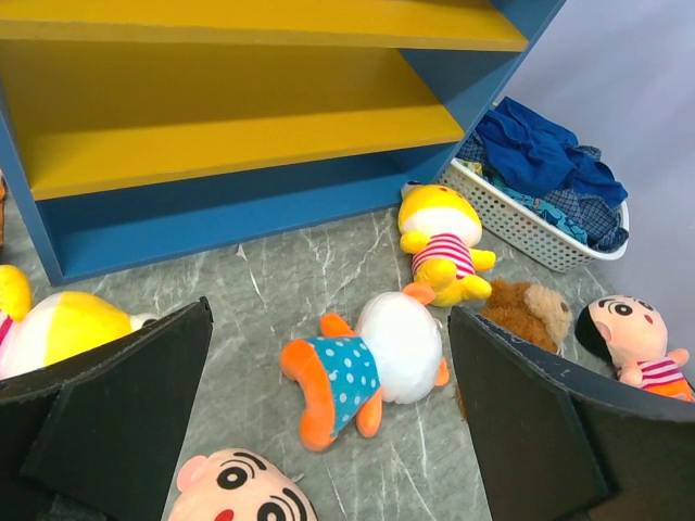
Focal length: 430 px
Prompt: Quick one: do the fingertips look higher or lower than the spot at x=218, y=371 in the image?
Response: higher

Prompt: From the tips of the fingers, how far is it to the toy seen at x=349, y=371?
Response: about 26.1 cm

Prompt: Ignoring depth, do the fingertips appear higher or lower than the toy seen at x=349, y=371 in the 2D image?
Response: higher

